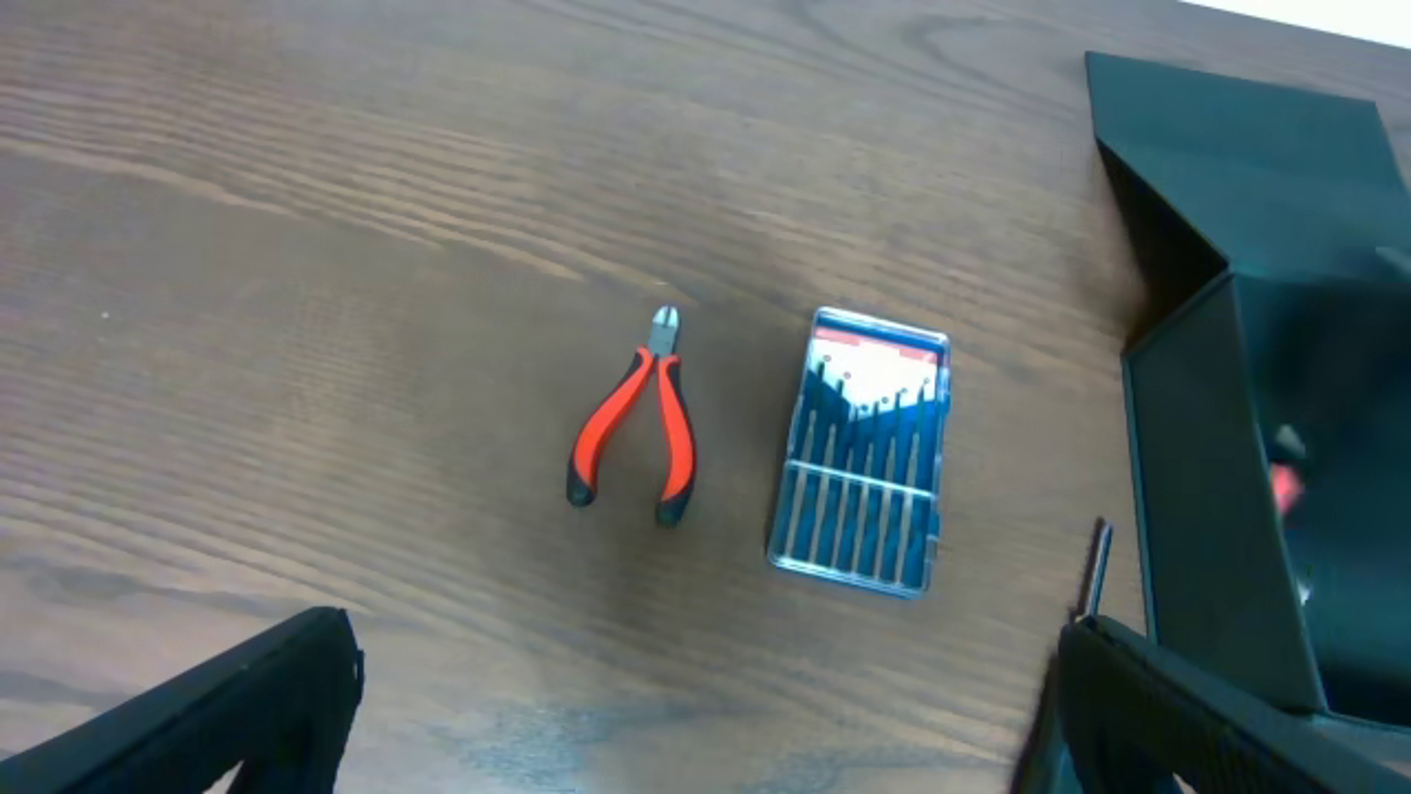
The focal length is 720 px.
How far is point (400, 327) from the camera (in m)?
0.353
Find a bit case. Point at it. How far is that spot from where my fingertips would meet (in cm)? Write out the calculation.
Where the fingertips would meet: pixel (702, 651), depth ≈ 9.5 cm
Bit case: pixel (863, 451), depth ≈ 33.4 cm
Forward = object depth - fingertip depth = 33.4 - 9.5 = 23.9 cm
Right of the fingertips ≈ 7.2 cm
Down from the fingertips ≈ -0.9 cm
Total distance = sqrt(forward^2 + right^2 + down^2) = sqrt(23.9^2 + 7.2^2 + (-0.9)^2) = 25.0 cm
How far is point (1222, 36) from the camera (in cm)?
49.7
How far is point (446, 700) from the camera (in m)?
0.284
